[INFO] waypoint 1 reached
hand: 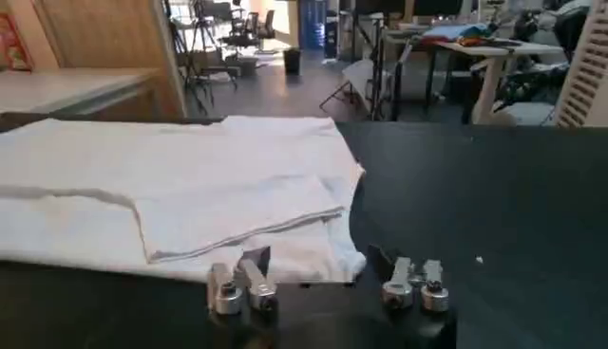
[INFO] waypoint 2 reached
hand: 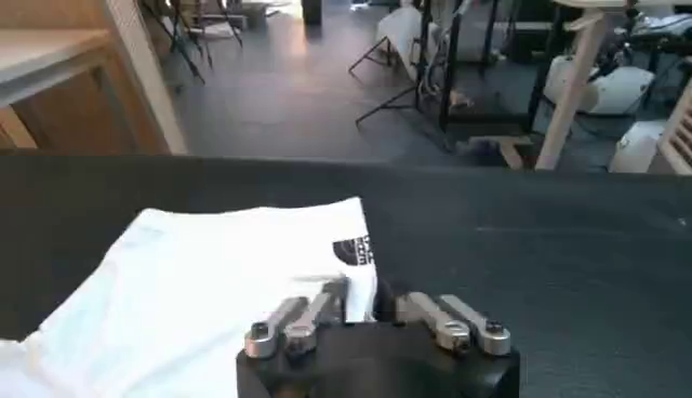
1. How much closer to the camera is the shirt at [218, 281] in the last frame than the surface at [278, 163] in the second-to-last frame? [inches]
8
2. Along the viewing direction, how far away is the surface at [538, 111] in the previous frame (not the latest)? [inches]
92
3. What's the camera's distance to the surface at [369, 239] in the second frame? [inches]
9
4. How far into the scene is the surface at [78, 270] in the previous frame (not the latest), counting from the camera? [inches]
10
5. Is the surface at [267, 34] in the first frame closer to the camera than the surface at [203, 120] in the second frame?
No.
